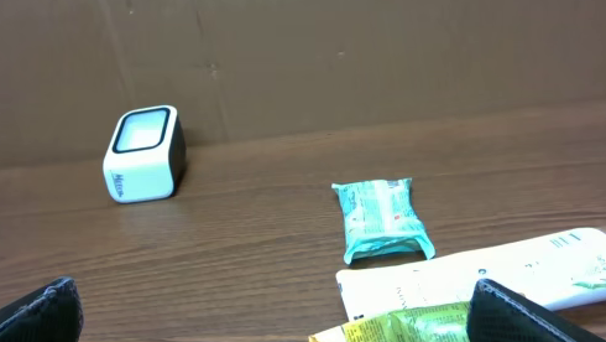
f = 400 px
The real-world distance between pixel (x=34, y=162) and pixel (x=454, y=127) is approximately seven hundred seventeen millimetres.
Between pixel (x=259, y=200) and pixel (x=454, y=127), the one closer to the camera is pixel (x=259, y=200).
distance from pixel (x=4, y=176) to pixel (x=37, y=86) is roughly one hundred eighty millimetres
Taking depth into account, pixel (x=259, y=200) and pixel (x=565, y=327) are four hundred twenty millimetres apart.
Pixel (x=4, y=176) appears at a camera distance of six hundred sixty-six millimetres.
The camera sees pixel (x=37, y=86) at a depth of six hundred twenty-three millimetres.
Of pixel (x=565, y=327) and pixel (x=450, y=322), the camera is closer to pixel (x=565, y=327).
